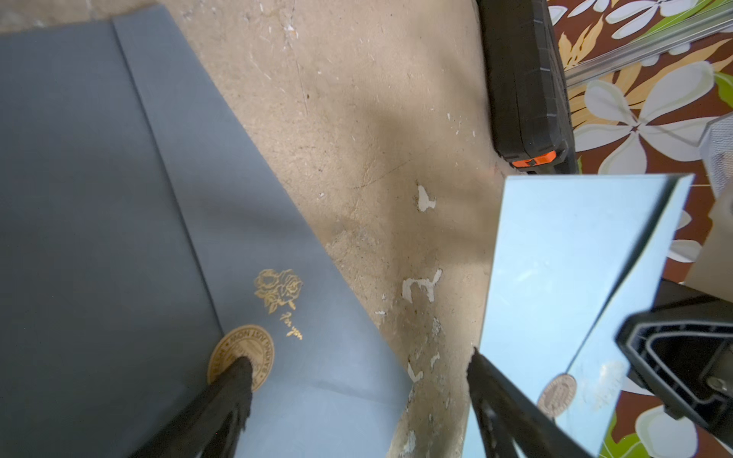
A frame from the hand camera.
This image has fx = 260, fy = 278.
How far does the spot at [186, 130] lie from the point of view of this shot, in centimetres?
~9.4 centimetres

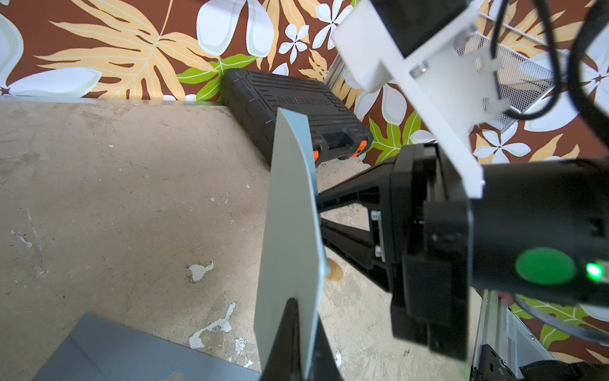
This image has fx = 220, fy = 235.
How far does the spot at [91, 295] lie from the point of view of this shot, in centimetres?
~22.1 centimetres

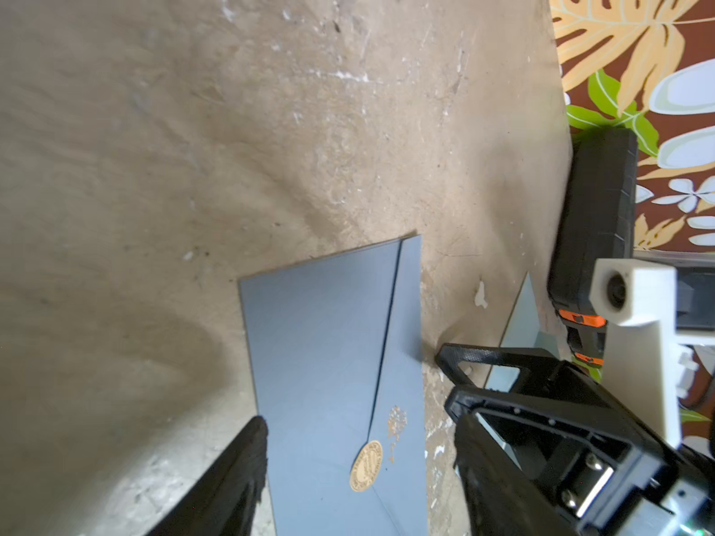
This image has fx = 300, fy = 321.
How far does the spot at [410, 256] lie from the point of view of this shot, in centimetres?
~17.8 centimetres

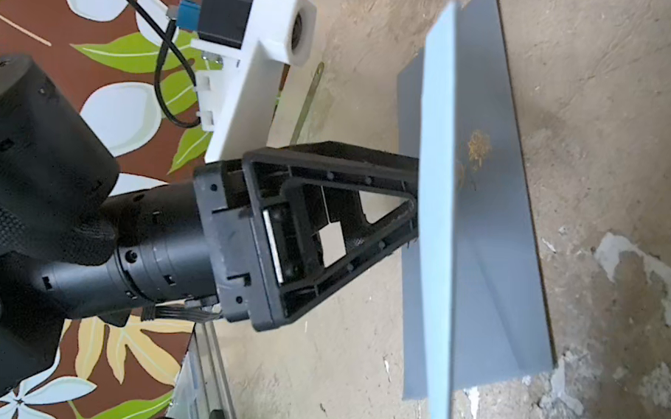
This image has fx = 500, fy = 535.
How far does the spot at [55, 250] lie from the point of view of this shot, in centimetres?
~24.5 centimetres

